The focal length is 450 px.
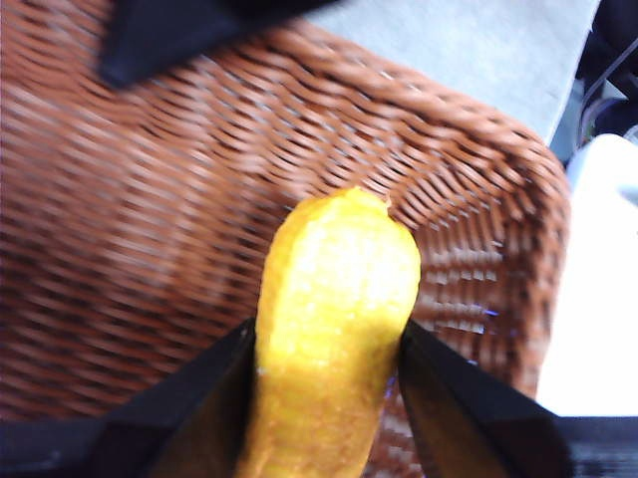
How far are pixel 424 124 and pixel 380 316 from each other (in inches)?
3.87

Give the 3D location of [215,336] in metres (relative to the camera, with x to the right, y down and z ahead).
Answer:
(-0.028, 0.024, 0.115)

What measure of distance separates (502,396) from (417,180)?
14.2 cm

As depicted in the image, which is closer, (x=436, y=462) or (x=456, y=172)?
(x=436, y=462)

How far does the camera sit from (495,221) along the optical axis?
0.20m

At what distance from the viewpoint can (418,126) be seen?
7.39 inches

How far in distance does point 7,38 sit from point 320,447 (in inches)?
8.03

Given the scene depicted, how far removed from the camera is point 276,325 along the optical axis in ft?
0.38

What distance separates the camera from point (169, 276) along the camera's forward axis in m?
0.20

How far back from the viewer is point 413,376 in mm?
118

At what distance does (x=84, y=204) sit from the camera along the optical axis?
196 mm

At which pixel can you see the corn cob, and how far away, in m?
(334, 330), 0.117 m

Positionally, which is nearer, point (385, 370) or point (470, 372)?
point (470, 372)

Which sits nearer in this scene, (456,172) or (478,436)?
(478,436)

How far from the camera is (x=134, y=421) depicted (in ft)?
0.26

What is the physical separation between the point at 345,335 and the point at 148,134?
151mm

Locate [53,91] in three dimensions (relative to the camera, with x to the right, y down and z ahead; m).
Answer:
(-0.124, -0.068, 0.206)

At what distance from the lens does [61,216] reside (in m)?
0.19
